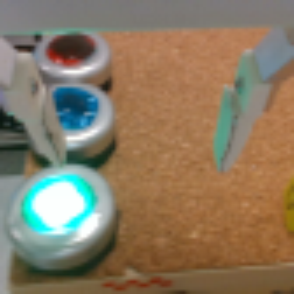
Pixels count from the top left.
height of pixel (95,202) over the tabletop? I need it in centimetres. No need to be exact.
3

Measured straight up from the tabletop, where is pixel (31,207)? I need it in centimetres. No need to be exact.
4

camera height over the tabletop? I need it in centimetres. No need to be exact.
24

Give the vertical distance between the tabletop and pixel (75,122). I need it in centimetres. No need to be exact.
4

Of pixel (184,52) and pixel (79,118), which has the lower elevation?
pixel (184,52)

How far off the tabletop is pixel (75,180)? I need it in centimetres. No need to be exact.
4

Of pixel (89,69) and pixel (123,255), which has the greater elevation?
pixel (89,69)

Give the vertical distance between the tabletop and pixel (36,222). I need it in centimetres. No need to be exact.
3

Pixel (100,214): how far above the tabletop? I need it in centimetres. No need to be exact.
3

